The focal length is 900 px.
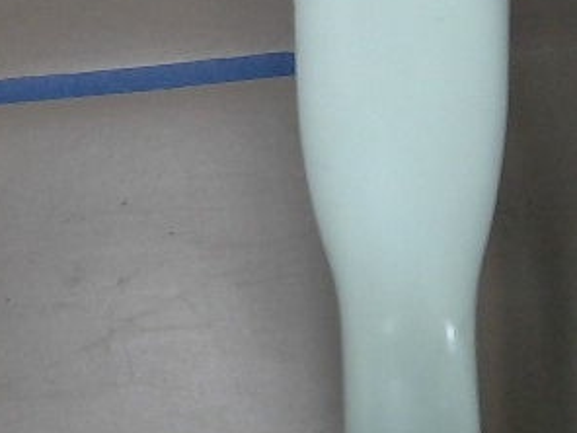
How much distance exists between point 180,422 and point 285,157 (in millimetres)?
122

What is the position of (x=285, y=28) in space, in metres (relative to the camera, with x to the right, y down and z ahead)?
(-0.001, -0.076, 0.368)

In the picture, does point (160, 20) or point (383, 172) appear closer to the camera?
point (383, 172)

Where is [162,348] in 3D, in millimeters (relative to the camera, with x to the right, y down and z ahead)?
(-53, 56, 388)

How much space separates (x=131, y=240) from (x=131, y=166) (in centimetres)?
3.1

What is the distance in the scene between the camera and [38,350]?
1.289ft

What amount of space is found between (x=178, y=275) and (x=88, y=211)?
0.05m

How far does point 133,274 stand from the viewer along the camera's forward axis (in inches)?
15.17

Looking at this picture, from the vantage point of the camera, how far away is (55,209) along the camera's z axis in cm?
38.5

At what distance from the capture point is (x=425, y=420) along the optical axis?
0.466ft

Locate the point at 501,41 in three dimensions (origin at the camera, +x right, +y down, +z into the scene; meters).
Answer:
(0.034, -0.028, 0.144)

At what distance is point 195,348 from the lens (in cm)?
38.6

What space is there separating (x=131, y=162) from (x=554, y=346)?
0.631ft

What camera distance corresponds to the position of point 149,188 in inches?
14.99

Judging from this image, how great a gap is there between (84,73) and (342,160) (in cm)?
25.5

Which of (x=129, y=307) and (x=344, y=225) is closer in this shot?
(x=344, y=225)

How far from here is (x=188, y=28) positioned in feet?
1.22

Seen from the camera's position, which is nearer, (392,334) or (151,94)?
(392,334)

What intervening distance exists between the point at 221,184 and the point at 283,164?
27mm

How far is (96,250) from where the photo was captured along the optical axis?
1.266 ft

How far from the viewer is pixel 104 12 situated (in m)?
0.38
